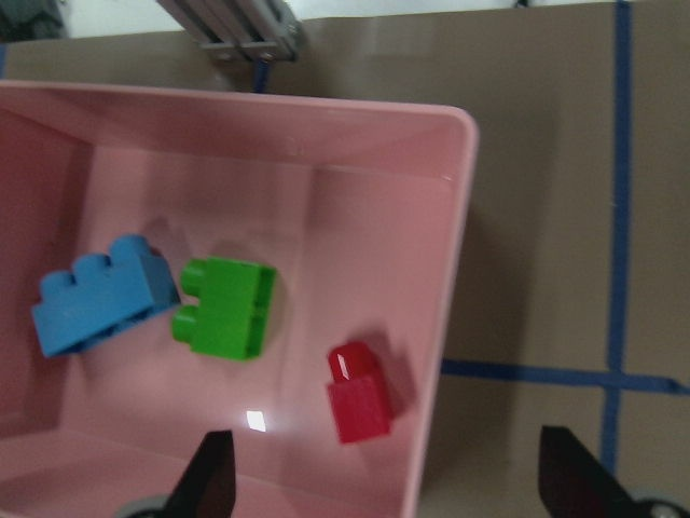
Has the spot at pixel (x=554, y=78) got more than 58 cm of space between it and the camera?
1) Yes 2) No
2)
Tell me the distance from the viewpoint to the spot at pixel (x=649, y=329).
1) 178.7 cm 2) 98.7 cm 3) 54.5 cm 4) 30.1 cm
4)
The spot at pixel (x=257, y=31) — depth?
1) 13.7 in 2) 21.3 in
1)
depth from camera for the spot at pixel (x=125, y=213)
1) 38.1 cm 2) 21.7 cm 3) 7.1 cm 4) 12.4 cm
1)
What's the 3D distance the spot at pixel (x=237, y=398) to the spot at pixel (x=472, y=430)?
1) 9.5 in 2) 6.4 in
2)
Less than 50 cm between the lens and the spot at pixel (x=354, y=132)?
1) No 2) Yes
2)
